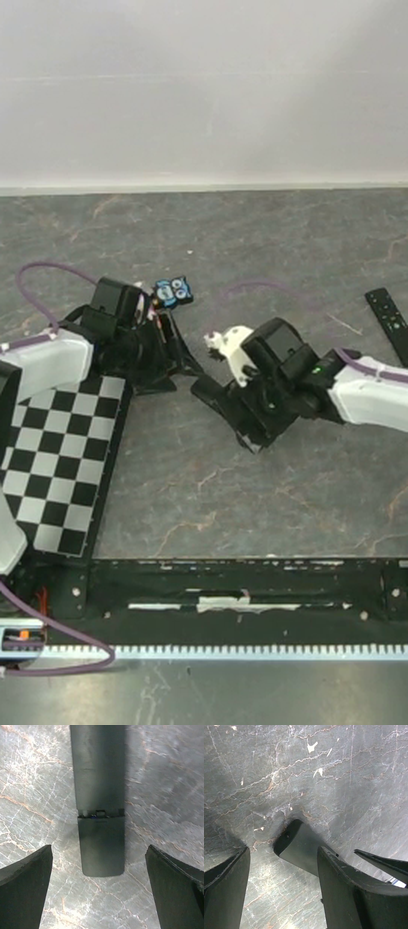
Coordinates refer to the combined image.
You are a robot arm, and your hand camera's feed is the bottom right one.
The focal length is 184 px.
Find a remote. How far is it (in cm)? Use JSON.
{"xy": [299, 848], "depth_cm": 17.2}
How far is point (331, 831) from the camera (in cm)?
21.9
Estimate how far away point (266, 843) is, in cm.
16.1
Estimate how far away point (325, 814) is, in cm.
19.6
